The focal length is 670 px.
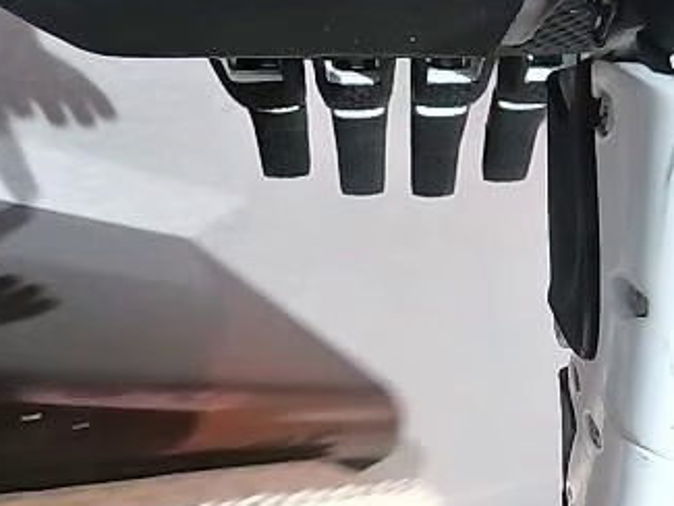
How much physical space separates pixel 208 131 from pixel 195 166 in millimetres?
38

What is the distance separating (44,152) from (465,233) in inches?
22.46

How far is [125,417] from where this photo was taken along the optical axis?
1.092ft

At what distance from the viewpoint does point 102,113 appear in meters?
0.627

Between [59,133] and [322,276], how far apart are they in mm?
333

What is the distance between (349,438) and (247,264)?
35.5 cm

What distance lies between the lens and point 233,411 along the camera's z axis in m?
0.372

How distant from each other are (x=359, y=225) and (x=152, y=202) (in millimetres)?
266

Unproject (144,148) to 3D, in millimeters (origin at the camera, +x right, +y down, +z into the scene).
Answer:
(-181, -100, 656)

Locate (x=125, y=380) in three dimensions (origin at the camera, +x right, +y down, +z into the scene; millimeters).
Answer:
(-103, 62, 343)

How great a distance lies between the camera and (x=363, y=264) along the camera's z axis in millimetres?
856

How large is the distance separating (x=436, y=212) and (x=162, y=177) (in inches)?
15.48

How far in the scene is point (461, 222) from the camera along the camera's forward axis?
957mm

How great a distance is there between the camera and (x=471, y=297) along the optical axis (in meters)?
1.005

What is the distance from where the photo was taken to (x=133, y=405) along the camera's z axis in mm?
336

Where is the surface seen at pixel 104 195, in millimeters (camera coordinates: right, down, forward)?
(-212, -53, 642)

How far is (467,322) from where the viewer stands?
100.7 cm

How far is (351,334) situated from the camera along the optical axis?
86.4 centimetres
